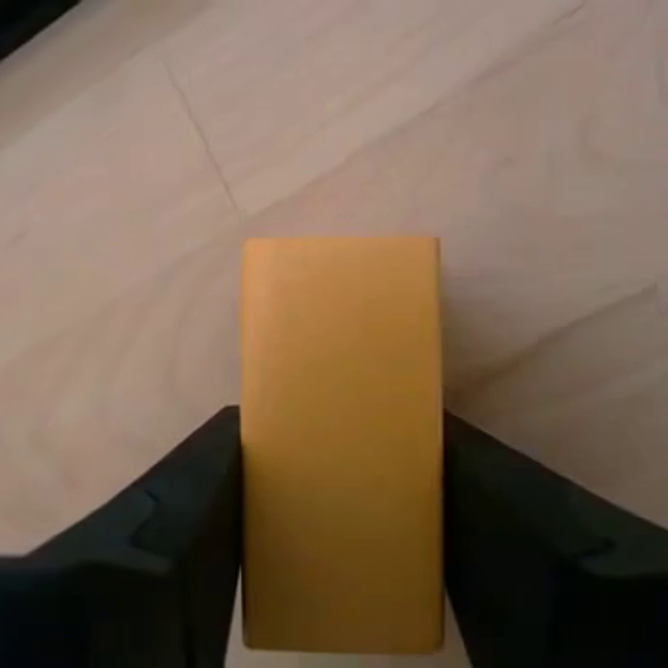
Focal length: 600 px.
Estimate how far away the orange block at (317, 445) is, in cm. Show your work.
Actual size ≈ 2.9 cm
Endpoints: (244, 445), (440, 445)
Apparent size = 440 − 244 = 196 px
Depth = focal length × actual size / apparent size = 600 × 2.9 / 196 = 8.9 cm
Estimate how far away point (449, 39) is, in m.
0.11
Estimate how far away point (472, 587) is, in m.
0.08
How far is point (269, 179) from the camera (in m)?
0.12
